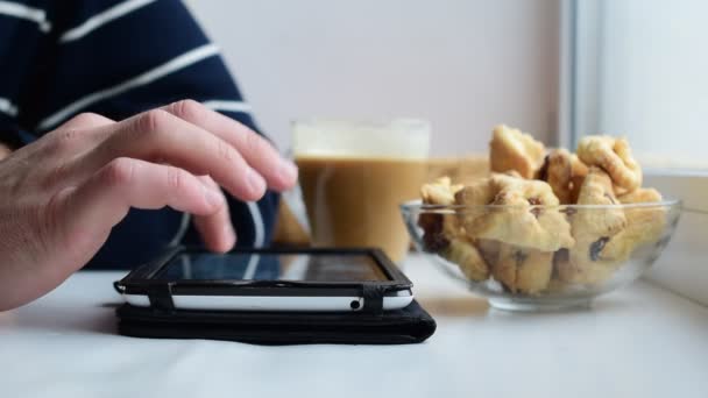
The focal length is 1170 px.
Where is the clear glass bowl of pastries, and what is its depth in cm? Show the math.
Pixel: (545, 224)
Edges: (410, 231), (678, 214)
Span in the image = sqrt((678 - 410)^2 + (231 - 214)^2) = 269 px
True span: about 12.8 cm
Depth = focal length * true span / span in the image = 1170 * 12.8 / 269 = 55.7 cm
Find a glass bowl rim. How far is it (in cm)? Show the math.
Pixel: (458, 208)
Edges: (399, 206), (681, 204)
Span in the image = sqrt((681 - 399)^2 + (206 - 204)^2) = 282 px
True span: about 14.4 cm
Depth = focal length * true span / span in the image = 1170 * 14.4 / 282 = 59.7 cm
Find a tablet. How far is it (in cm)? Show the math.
Pixel: (269, 281)
Edges: (115, 285), (409, 281)
Span in the image = sqrt((409 - 115)^2 + (285 - 281)^2) = 294 px
True span: about 12.7 cm
Depth = focal length * true span / span in the image = 1170 * 12.7 / 294 = 50.5 cm
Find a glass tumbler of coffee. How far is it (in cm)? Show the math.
Pixel: (360, 179)
Edges: (356, 246), (363, 121)
Span in the image = sqrt((363 - 356)^2 + (246 - 121)^2) = 125 px
True span: about 8.3 cm
Depth = focal length * true span / span in the image = 1170 * 8.3 / 125 = 77.7 cm
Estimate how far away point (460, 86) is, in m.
1.054
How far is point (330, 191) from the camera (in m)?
0.779
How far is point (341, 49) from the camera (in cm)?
105.3
